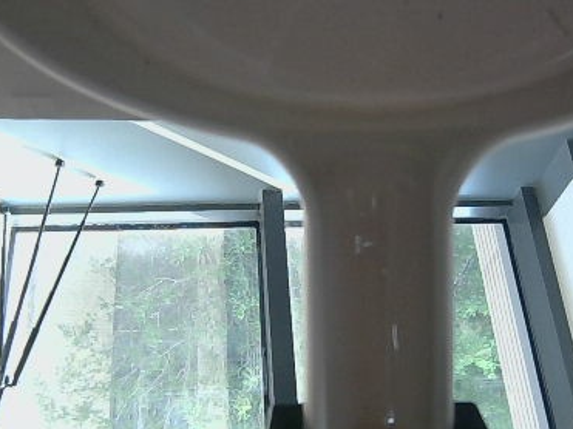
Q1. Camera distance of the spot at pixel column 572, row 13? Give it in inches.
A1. about 8.0 inches

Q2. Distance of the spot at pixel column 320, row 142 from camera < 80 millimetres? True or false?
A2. false

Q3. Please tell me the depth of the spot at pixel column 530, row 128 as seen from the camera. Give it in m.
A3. about 0.157 metres

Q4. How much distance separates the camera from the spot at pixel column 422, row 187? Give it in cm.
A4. about 15.0 centimetres

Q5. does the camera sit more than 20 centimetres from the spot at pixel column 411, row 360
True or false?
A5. false

